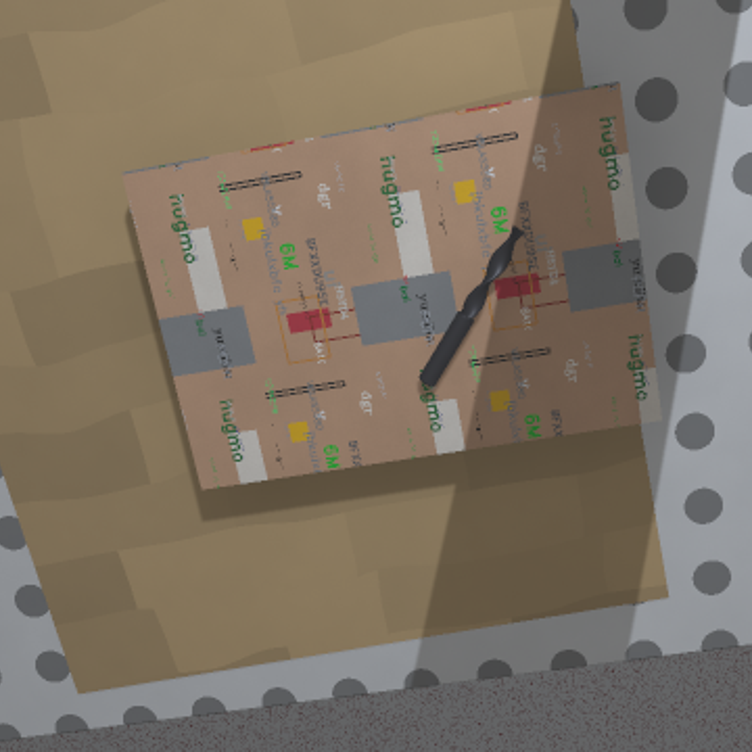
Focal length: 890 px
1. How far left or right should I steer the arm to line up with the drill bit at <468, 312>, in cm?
right by 1.4 centimetres
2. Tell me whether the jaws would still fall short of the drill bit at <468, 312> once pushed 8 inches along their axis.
yes
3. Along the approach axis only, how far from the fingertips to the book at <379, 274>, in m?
about 0.290 metres
